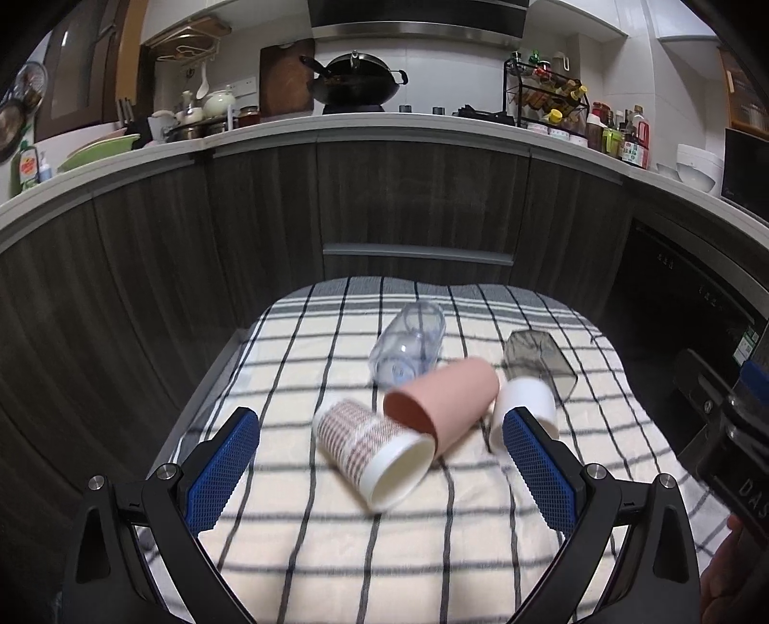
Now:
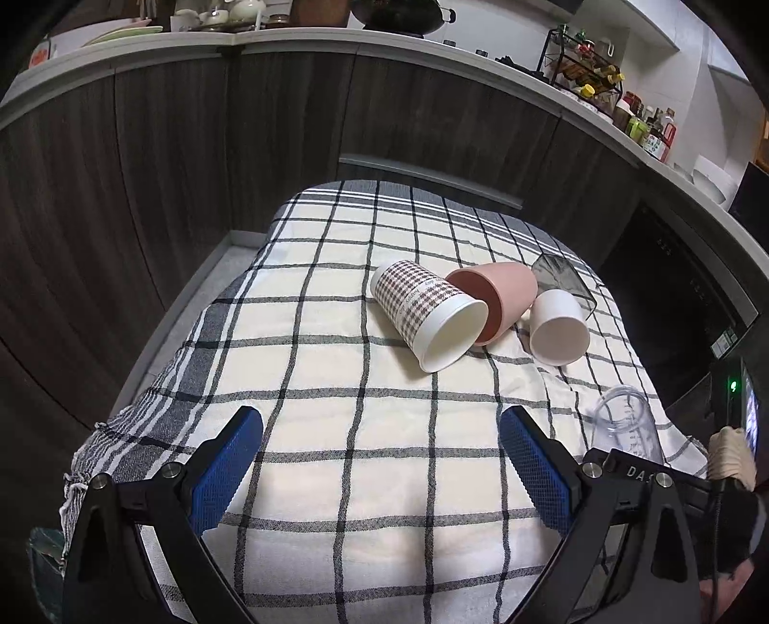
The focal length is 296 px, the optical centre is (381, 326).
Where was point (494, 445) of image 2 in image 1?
[438, 562]
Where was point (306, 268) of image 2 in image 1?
[266, 394]
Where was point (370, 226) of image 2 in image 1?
[333, 337]
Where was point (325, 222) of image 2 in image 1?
[289, 339]
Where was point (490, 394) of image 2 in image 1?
[442, 509]
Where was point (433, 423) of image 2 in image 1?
[371, 545]
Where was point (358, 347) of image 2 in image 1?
[305, 474]
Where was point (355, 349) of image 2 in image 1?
[302, 476]
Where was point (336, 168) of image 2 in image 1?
[321, 257]
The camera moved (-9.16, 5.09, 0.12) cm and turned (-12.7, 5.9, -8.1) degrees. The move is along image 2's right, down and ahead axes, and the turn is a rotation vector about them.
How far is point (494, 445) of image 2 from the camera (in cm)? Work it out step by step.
Match in image 1: (438, 562)
Lens distortion: too large to triangulate
Estimated depth ~ 21.5 cm
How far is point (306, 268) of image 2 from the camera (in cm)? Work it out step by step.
Match in image 1: (266, 394)
Lens distortion: too large to triangulate
Estimated depth ~ 31.2 cm
